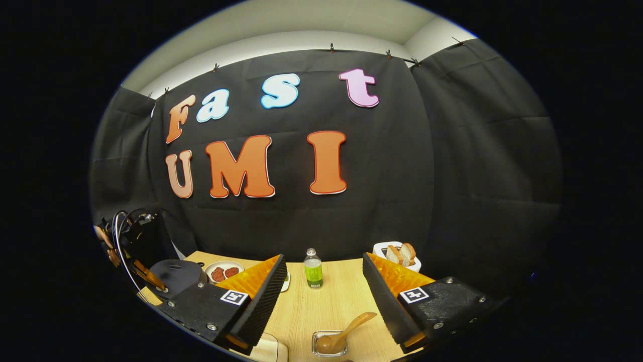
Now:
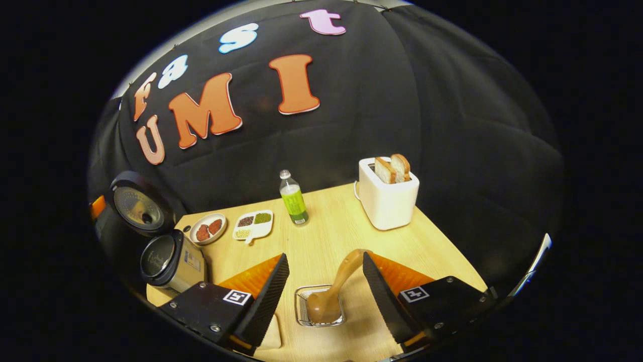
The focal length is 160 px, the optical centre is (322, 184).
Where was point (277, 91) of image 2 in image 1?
[310, 168]
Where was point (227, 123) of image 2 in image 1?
[261, 189]
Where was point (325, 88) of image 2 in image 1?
[353, 170]
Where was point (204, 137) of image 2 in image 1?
[236, 194]
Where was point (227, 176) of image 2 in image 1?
[251, 234]
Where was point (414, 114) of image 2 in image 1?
[428, 195]
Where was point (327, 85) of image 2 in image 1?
[356, 167]
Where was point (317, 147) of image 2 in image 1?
[338, 224]
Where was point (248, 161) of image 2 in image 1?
[274, 226]
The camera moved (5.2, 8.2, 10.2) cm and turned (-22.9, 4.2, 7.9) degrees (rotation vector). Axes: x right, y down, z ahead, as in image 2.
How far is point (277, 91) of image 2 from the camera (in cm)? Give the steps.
Same point in image 1: (310, 168)
Lens distortion: too large to triangulate
Depth ≈ 51.4 cm
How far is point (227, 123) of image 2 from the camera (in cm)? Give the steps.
Same point in image 1: (261, 189)
Lens distortion: too large to triangulate
Depth ≈ 53.7 cm
